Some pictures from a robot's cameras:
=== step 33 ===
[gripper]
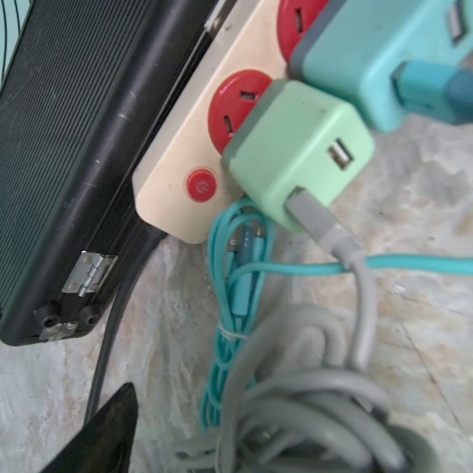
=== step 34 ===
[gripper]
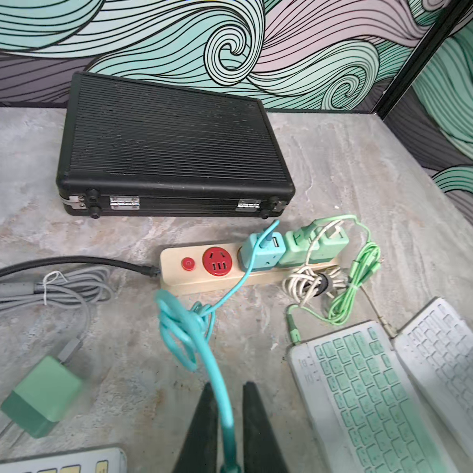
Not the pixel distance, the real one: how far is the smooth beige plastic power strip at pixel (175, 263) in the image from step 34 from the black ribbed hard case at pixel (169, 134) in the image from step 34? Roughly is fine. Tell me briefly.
Around 17 centimetres.

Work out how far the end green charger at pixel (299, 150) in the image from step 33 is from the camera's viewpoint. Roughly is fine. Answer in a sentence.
The camera is 9 centimetres from the end green charger at pixel (299, 150) in the image from step 33.

